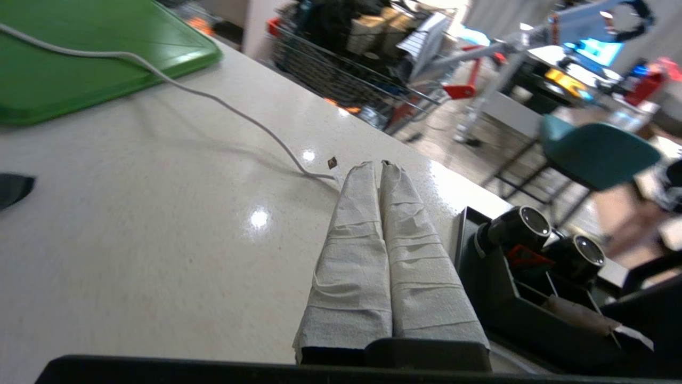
depth reading for the point at (227, 180) (millimetres): 517
the point at (440, 56) vs the point at (146, 137) nearer: point at (146, 137)
range the point at (277, 40) to the point at (146, 137) (millimetres): 789
which nearer the point at (615, 95) vs the point at (55, 101): point at (55, 101)
the point at (291, 150) depth estimate (millimetres): 608
point-to-point distance the point at (227, 180)–the point at (440, 56) (millimetres): 907
